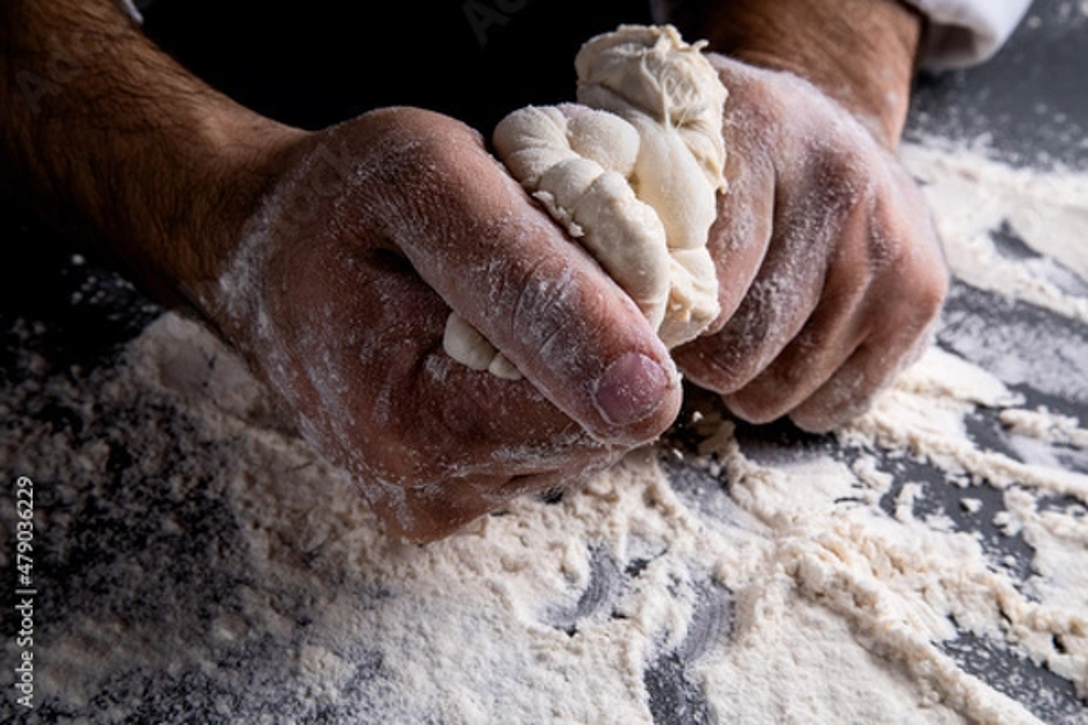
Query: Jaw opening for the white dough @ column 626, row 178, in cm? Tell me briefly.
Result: Measured across, the white dough @ column 626, row 178 comes to 5.8 cm.
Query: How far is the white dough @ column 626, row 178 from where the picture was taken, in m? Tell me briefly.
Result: Looking through the camera, the white dough @ column 626, row 178 is about 0.373 m away.
